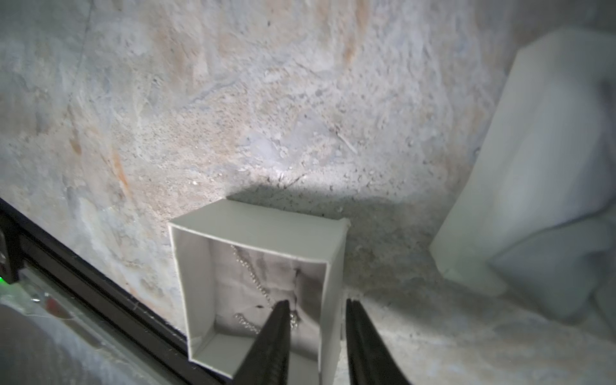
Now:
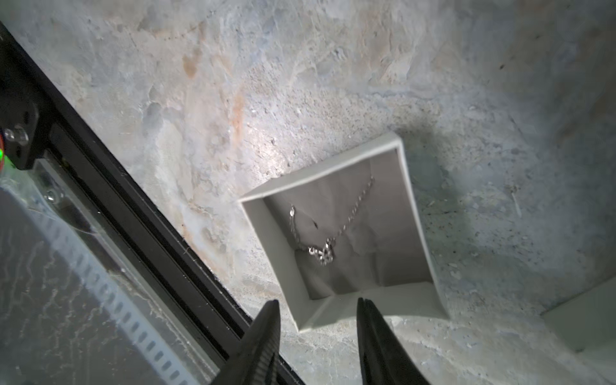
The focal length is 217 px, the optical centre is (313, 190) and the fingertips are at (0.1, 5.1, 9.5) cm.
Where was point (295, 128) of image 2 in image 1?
[158, 159]
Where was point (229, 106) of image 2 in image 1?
[112, 165]
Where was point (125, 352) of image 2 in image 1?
out of view
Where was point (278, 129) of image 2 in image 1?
[149, 166]
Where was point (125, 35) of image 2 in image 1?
[32, 143]
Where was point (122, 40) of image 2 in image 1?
[32, 148]
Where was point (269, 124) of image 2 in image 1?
[142, 166]
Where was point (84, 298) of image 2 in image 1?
[91, 380]
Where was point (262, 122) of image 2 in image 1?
[137, 167]
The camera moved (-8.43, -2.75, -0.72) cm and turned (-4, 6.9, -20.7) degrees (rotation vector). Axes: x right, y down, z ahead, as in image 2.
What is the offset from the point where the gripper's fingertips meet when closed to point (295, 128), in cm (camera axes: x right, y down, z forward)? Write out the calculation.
Match in image 1: (158, 159)
Lens distortion: small
Without the rotation = (158, 159) rotated by (4, -6.9, 20.7) degrees = (138, 75)
Parallax in x = 138 − 295 = -157 px
Pixels from centre = 138 − 313 = -175 px
Depth = (focal length × move right − pixels from centre × move ahead) / parallax = (217 × (-8.43) − (-175) × (-0.72)) / (-157) = (-1829.31 − 126) / (-157) = -1955.31 / (-157) = 12.5 cm
Right of the camera ≈ -1.0 cm
Down from the camera ≈ -3.4 cm
From the fingertips = (right, down, depth) − fingertips = (-1.0, -3.4, 12.5) − (0.1, 5.1, 9.5) = (-1.1, -8.5, 3.0) cm
Would the fingertips close on that exact spot? no
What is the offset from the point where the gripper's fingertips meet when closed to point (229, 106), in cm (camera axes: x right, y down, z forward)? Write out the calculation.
Match in image 1: (112, 165)
Lens distortion: small
Without the rotation = (112, 165) rotated by (4, -6.9, 20.7) degrees = (81, 60)
Parallax in x = 81 − 229 = -148 px
Pixels from centre = 81 − 313 = -232 px
Depth = (focal length × move right − pixels from centre × move ahead) / parallax = (217 × (-8.43) − (-232) × (-0.72)) / (-148) = (-1829.31 − 167.04) / (-148) = -1996.35 / (-148) = 13.5 cm
Right of the camera ≈ -5.2 cm
Down from the camera ≈ -4.9 cm
From the fingertips = (right, down, depth) − fingertips = (-5.2, -4.9, 13.5) − (0.1, 5.1, 9.5) = (-5.3, -10.0, 4.0) cm
Would the fingertips close on that exact spot? no
